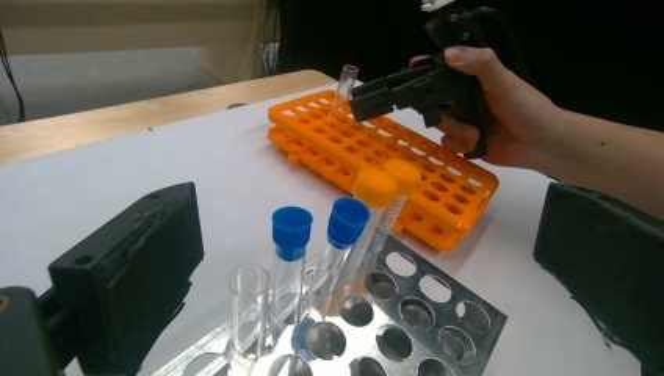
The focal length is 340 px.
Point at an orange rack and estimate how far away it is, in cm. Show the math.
Pixel: (337, 144)
Edges: (270, 109), (476, 220)
Size in the image = √((476 - 270)² + (220 - 109)²) = 234 px
True size ≈ 24.1 cm
Depth = focal length · true size / size in the image = 340 · 24.1 / 234 = 35.0 cm
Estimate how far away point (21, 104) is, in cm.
119.5
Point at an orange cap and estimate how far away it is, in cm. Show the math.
Pixel: (375, 185)
Edges: (355, 178), (393, 197)
Size in the image = √((393 - 355)² + (197 - 178)²) = 42 px
True size ≈ 2.0 cm
Depth = focal length · true size / size in the image = 340 · 2.0 / 42 = 16.2 cm
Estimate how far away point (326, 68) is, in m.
1.513
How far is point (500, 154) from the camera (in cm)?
35.0
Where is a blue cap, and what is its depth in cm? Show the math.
Pixel: (350, 216)
Edges: (341, 245), (354, 198)
Size in the image = √((354 - 341)² + (245 - 198)²) = 49 px
True size ≈ 2.1 cm
Depth = focal length · true size / size in the image = 340 · 2.1 / 49 = 14.6 cm
